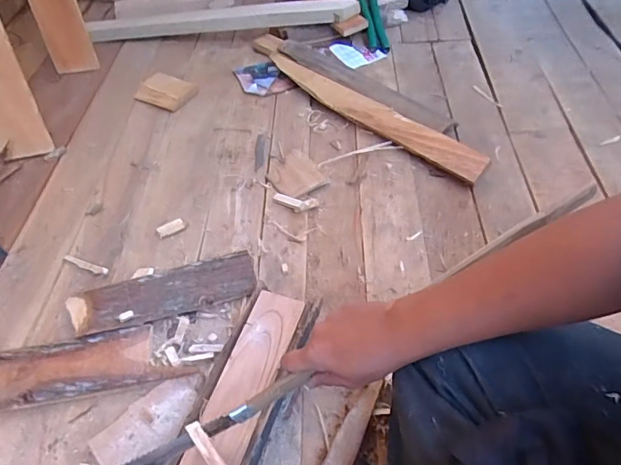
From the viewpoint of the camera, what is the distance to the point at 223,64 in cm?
112.0

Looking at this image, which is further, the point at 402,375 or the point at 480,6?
the point at 480,6

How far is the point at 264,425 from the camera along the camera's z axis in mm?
498

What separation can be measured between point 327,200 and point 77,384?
448 mm

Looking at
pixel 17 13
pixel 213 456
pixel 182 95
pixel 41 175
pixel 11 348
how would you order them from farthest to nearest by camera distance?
pixel 17 13, pixel 182 95, pixel 41 175, pixel 11 348, pixel 213 456

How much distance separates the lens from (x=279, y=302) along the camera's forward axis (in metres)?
0.590

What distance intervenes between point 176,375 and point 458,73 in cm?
78.9

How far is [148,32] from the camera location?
3.895 ft

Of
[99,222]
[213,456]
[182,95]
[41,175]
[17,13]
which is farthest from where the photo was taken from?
[17,13]

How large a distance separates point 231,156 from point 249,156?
0.032 metres

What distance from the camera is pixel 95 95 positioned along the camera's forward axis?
1085 millimetres

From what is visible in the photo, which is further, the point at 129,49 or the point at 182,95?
the point at 129,49

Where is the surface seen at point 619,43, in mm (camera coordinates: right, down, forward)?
(647, -396, 998)

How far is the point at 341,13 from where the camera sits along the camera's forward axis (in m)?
1.082

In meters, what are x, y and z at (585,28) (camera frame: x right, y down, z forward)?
(0.606, -0.450, 1.053)

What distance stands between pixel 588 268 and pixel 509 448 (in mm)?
137

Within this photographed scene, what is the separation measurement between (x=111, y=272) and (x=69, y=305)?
0.086 m

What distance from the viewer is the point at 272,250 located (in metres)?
0.729

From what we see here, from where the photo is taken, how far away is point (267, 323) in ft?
1.880

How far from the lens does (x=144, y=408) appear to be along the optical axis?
1.851 feet

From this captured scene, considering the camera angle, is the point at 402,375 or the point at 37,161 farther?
the point at 37,161

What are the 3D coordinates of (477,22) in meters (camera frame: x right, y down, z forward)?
(0.393, -0.494, 1.123)

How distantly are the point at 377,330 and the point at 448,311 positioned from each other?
66 mm
